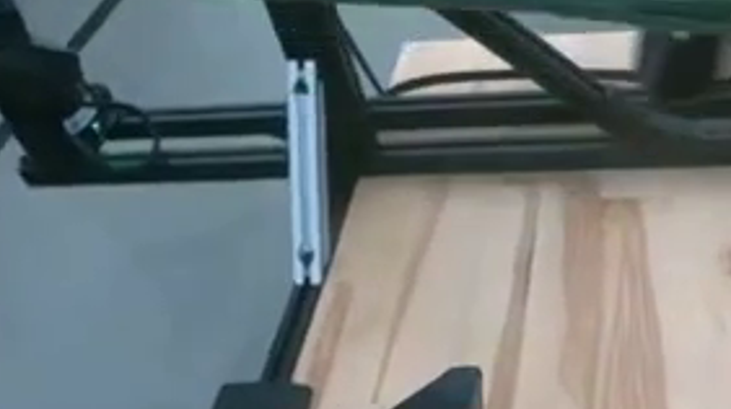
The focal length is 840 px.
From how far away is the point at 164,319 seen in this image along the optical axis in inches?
69.51

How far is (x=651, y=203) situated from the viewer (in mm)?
565

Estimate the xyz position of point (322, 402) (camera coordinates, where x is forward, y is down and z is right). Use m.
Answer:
(0.516, 0.119, -0.024)

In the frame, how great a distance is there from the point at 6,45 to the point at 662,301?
47.8 cm

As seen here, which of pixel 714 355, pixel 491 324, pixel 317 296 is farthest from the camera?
pixel 317 296

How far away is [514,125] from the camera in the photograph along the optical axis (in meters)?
0.644

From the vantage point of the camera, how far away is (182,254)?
189.7 cm

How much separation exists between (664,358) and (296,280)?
0.836 feet

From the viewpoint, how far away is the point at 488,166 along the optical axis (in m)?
0.628

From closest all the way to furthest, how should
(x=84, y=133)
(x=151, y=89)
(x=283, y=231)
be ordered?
(x=283, y=231), (x=84, y=133), (x=151, y=89)

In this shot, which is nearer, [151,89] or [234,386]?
[234,386]

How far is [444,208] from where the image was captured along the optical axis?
614mm

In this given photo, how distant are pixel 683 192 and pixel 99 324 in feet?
4.805

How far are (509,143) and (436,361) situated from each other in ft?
0.628

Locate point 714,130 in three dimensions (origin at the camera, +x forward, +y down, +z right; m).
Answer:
(0.571, -0.054, 0.248)

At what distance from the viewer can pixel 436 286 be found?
0.560 meters

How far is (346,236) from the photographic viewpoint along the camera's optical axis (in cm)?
61.9

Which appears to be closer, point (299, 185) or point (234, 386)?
point (234, 386)

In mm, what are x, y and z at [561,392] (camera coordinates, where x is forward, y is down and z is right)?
(475, 110, 113)

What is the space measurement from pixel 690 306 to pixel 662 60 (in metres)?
0.304

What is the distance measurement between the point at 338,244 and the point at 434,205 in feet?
0.242

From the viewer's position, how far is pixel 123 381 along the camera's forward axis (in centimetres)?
167.4

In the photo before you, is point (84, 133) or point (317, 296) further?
point (84, 133)
